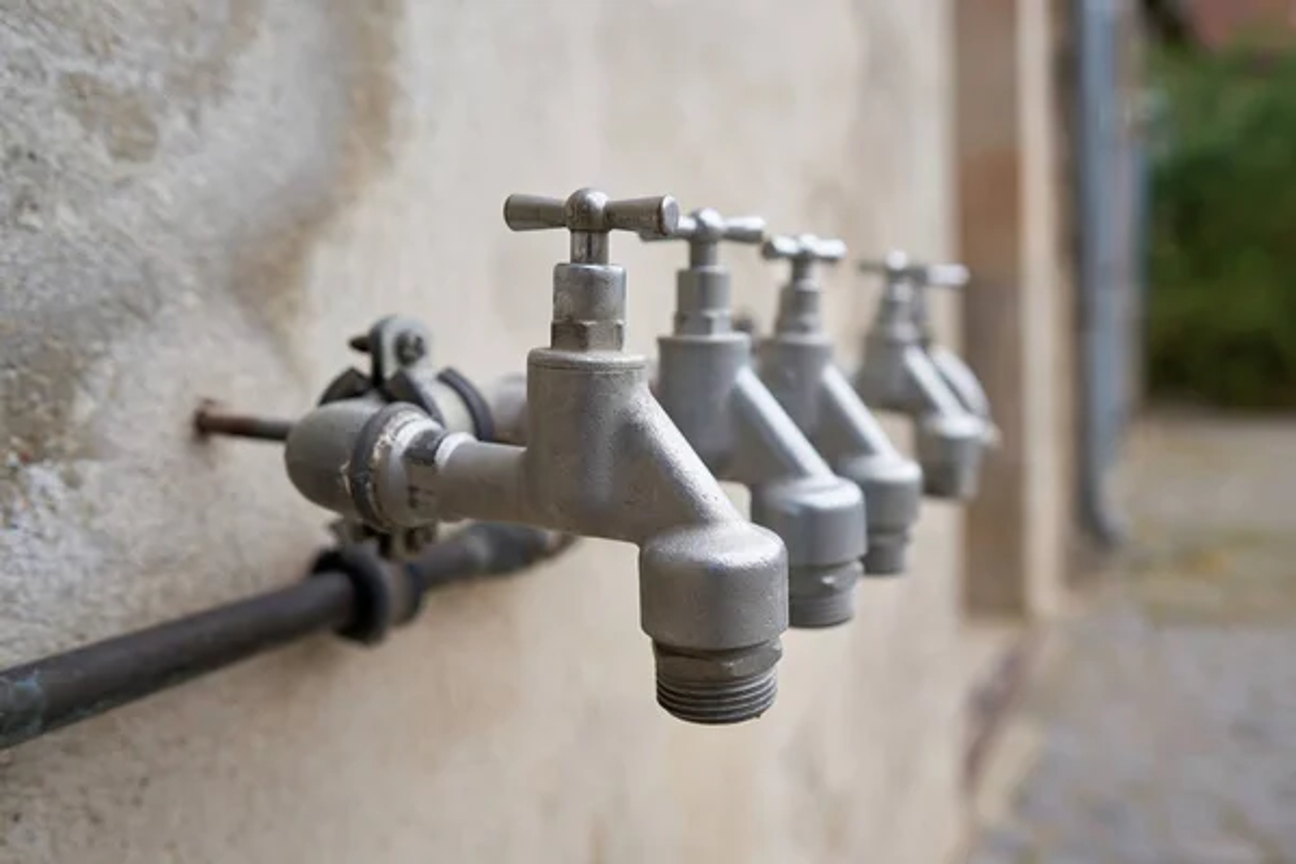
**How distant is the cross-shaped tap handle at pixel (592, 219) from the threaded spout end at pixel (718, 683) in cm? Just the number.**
11.5

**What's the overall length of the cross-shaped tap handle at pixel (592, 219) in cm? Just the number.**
4.2

